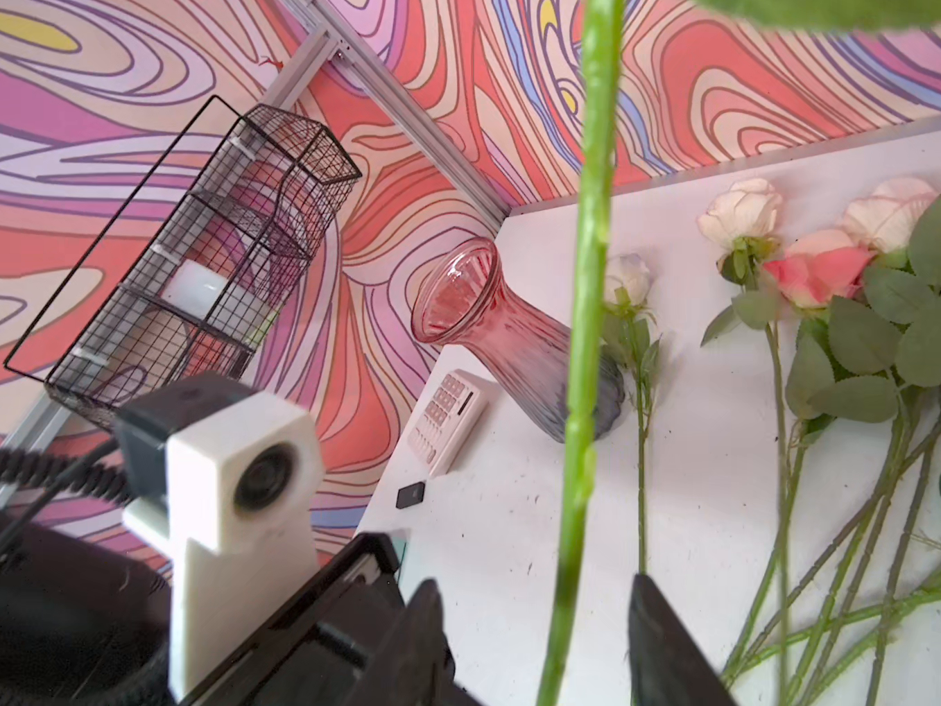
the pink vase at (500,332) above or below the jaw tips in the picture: Above
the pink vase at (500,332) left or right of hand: Left
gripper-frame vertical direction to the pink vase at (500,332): Down
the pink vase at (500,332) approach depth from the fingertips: 0.29 m
